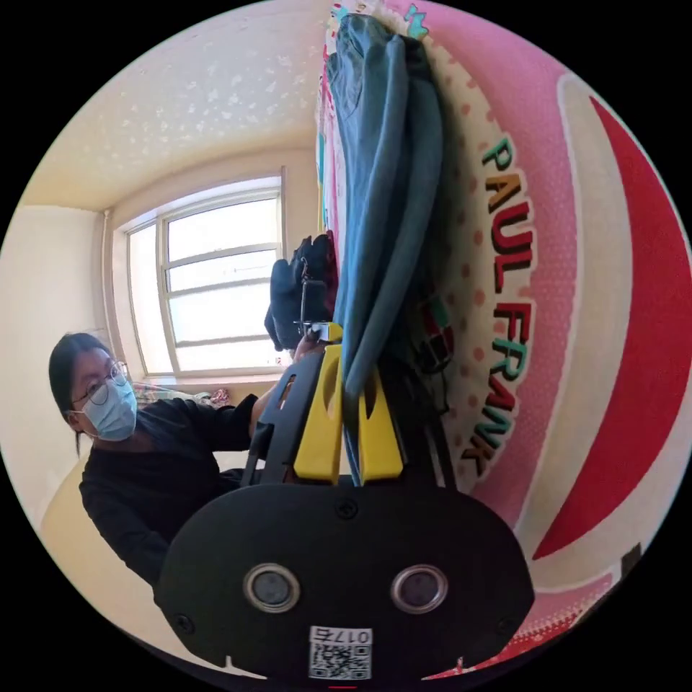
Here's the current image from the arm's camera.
point (494, 236) z-depth: 5 centimetres
camera-to-point (207, 277) distance: 154 centimetres
line length point (474, 307) to point (287, 436): 9 centimetres
measured distance point (259, 192) to point (192, 368): 186 centimetres
point (207, 277) ↔ point (285, 233) distance: 86 centimetres
